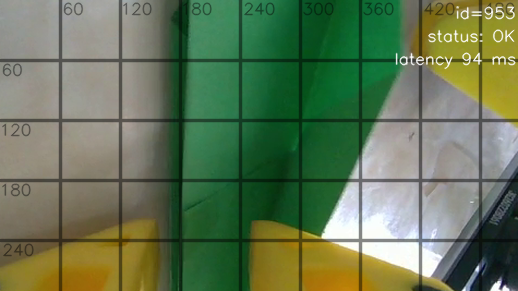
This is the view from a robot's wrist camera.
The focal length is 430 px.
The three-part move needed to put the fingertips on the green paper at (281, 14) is 1.9 centimeters to the right, 4.0 centimeters up and 3.7 centimeters forward.
